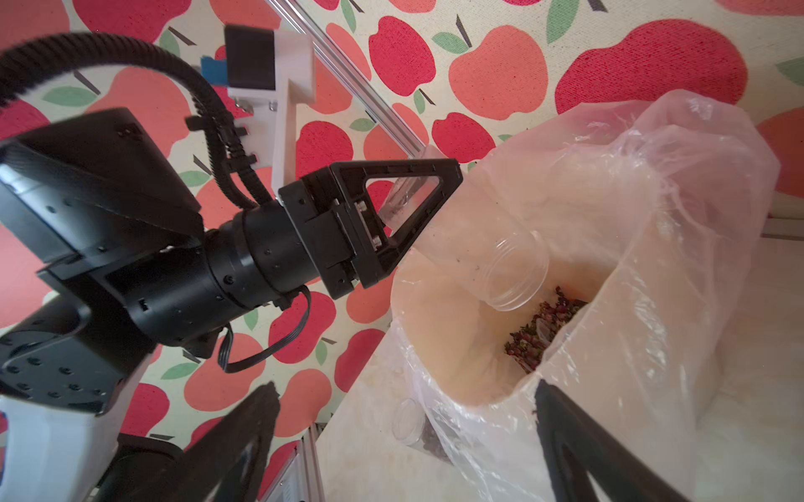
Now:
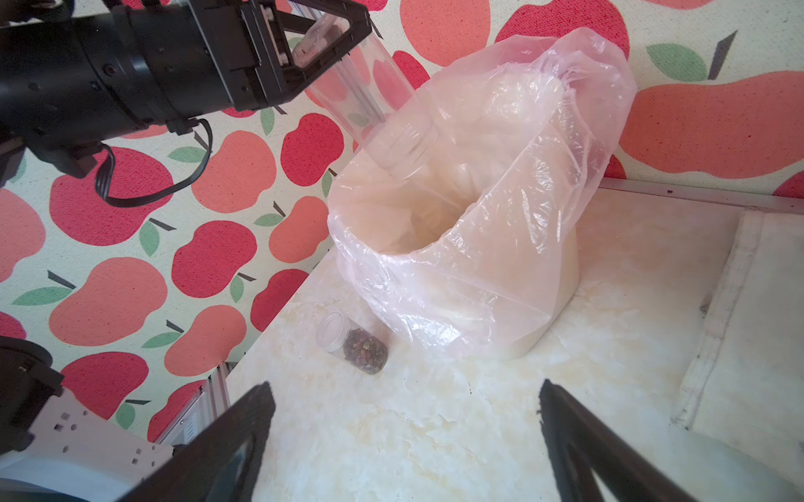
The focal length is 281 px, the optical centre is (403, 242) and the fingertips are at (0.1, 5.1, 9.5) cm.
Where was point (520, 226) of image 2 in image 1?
[623, 379]
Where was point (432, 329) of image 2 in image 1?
[516, 496]
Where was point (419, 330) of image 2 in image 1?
[499, 492]
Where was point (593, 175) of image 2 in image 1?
[727, 287]
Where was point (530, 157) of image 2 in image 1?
[625, 285]
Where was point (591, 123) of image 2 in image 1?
[712, 214]
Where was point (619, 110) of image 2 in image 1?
[752, 195]
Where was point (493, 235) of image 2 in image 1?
[585, 394]
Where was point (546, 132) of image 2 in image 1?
[643, 247]
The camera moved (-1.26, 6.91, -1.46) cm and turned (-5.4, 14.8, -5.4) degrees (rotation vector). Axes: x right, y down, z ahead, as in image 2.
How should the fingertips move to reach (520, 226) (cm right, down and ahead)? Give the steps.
Same point in image 1: (623, 379)
Lens distortion: small
With the camera's turn undone = (623, 379) rotated by (5.4, -14.8, 5.4) degrees = (508, 345)
Disparity in y = 345 - 226 = 119 px
Pixels from centre = 345 - 242 = 103 px
Depth = (focal length * move down - pixels from centre * move ahead) / disparity = (281 * 6.91 - 103 * (-1.46)) / 119 = (1941.71 - (-150.38)) / 119 = 2092.09 / 119 = 17.6 cm
Right of the camera = (x - centre x) * depth / focal length = (520 - 403) * 17.6 / 281 = 7.3 cm
Down from the camera = (y - centre y) * depth / focal length = (226 - 242) * 17.6 / 281 = -1.0 cm
Offset = (right, down, depth) - fingertips = (7.3, -1.0, 17.6) - (0.1, 5.1, 9.5) = (7.2, -6.1, 8.1) cm
Between the fingers? no
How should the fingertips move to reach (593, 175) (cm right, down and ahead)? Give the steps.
Same point in image 1: (727, 287)
Lens distortion: small
With the camera's turn undone = (727, 287) rotated by (5.4, -14.8, 5.4) degrees = (589, 274)
Disparity in y = 274 - 175 = 99 px
Pixels from centre = 274 - 242 = 32 px
Depth = (focal length * move down - pixels from centre * move ahead) / disparity = (281 * 6.91 - 32 * (-1.46)) / 99 = (1941.71 - (-46.72)) / 99 = 1988.43 / 99 = 20.1 cm
Right of the camera: about 13.6 cm
Down from the camera: about -4.4 cm
Offset = (right, down, depth) - fingertips = (13.6, -4.4, 20.1) - (0.1, 5.1, 9.5) = (13.5, -9.5, 10.6) cm
Between the fingers? no
